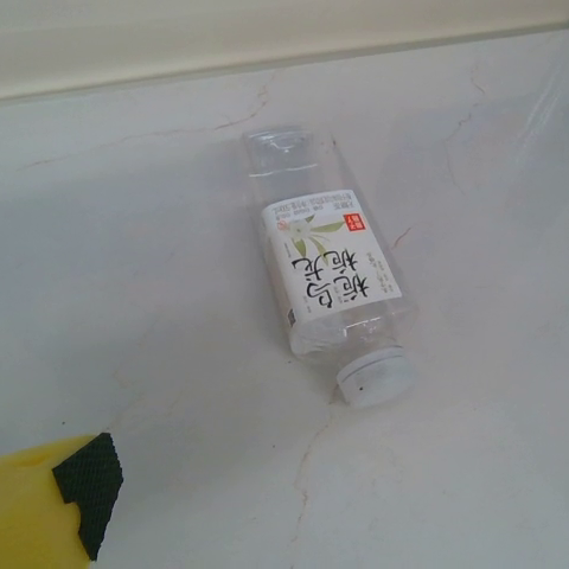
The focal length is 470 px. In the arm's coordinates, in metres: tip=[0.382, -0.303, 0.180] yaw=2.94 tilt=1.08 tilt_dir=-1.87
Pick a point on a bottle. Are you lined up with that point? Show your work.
Bottle: pixel (345, 305)
Spot straight below the gripper: (290, 550)
Gap right in the image ≈ 0.020 m
Gap up in the image ≈ 0.109 m
Image right, in the arm's axes = (cos(yaw), sin(yaw)) = (cos(2.94), sin(2.94)) = (-0.980, 0.200)
Image up, in the arm's axes = (-sin(yaw), cos(yaw)) = (-0.200, -0.980)
Move = gap right × image right + gap up × image up = 0.020 × (-0.980, 0.200) + 0.109 × (-0.200, -0.980) = (-0.041, -0.103) m
Target = tip + move = (0.382, -0.303) + (-0.041, -0.103) = (0.341, -0.406) m
Length of the move = √((-0.041)² + (-0.103)²) = 0.111 m
Lined up (within 0.02 m)? 0.111 ≥ 0.02, so no
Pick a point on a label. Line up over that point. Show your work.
Label: pixel (330, 257)
Spot straight below the gripper: (290, 550)
Gap right in the image ≈ 0.011 m
Gap up in the image ≈ 0.138 m
Image right, in the arm's axes = (cos(yaw), sin(yaw)) = (cos(2.94), sin(2.94)) = (-0.980, 0.200)
Image up, in the arm's axes = (-sin(yaw), cos(yaw)) = (-0.200, -0.980)
Move = gap right × image right + gap up × image up = 0.011 × (-0.980, 0.200) + 0.138 × (-0.200, -0.980) = (-0.038, -0.133) m
Target = tip + move = (0.382, -0.303) + (-0.038, -0.133) = (0.344, -0.436) m
Length of the move = √((-0.038)² + (-0.133)²) = 0.138 m
Lined up to begin with (within 0.02 m)? 0.138 ≥ 0.02, so no
